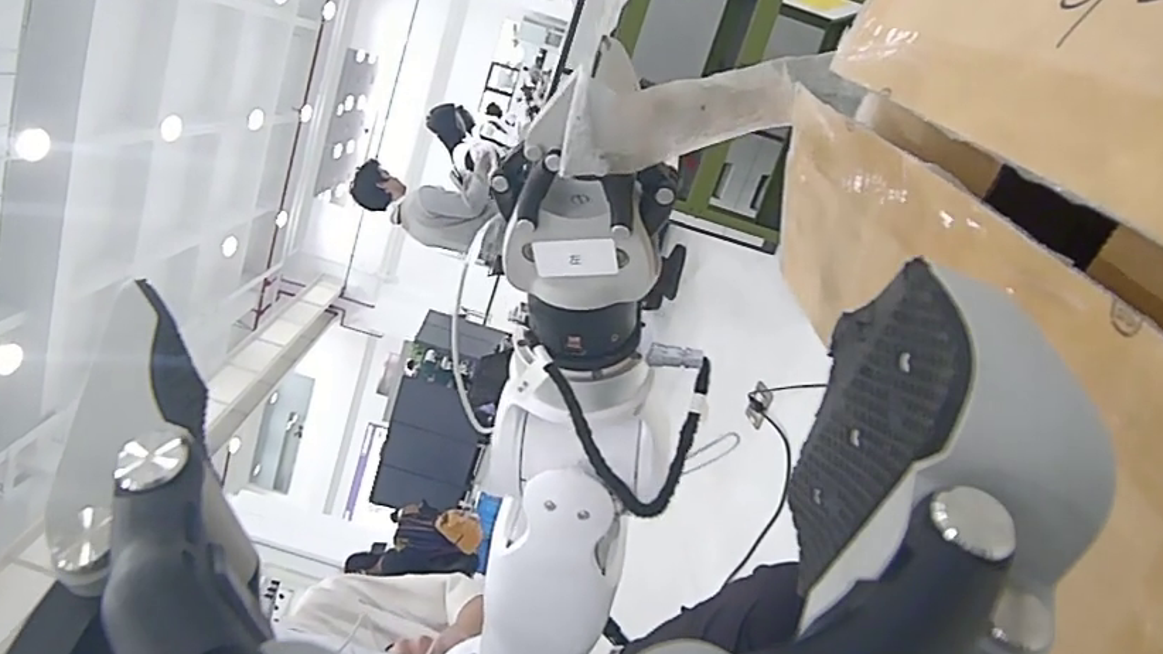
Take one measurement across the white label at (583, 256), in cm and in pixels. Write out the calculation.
Actual size ≈ 3.8 cm
Edge pixels: (535, 259), (616, 255)
Size in the image = √((616 − 535)² + (259 − 255)²) = 81 px
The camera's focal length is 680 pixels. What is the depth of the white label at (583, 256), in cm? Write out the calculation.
Distance from the camera = focal length × actual size ÷ size in the image = 680 × 3.8 ÷ 81 = 31.9 cm
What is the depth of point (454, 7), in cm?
589.6
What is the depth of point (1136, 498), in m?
0.159
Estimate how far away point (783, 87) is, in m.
0.388
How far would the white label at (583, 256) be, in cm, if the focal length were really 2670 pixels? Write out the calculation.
Distance from the camera = focal length × actual size ÷ size in the image = 2670 × 3.8 ÷ 81 = 125.3 cm
